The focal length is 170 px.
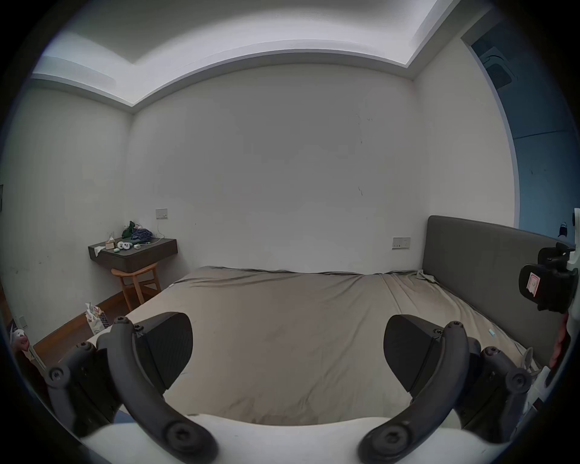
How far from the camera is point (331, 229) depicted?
1.275m

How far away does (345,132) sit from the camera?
3.732 feet

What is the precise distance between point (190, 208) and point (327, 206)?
1.156 meters

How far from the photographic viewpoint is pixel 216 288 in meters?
1.045

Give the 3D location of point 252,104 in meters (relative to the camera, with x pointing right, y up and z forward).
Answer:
(-0.311, 1.072, 1.152)

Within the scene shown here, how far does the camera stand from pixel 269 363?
492 millimetres

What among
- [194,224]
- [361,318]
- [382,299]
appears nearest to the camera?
[361,318]

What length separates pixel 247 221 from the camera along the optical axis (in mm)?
1320

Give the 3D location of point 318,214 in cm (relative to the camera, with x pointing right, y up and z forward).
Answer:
(20.8, 14.0, 126.4)

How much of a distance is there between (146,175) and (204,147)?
31.22 inches

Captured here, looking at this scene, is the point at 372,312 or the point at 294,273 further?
the point at 294,273

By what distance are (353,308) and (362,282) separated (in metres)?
0.365

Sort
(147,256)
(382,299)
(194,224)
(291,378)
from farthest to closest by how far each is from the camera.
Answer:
(194,224), (147,256), (382,299), (291,378)

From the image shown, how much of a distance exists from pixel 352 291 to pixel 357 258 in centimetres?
35.1

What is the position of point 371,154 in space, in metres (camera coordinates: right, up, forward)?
(0.625, 0.607, 1.149)

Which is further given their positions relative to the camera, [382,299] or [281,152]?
[281,152]

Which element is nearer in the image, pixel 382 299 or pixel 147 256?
pixel 382 299

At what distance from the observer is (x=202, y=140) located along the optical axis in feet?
4.056

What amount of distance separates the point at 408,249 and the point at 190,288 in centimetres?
171.8

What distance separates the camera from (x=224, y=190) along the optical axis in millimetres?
1295

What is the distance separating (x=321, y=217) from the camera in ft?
4.156

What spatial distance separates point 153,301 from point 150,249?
20.70 inches

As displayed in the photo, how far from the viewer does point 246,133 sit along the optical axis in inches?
47.32
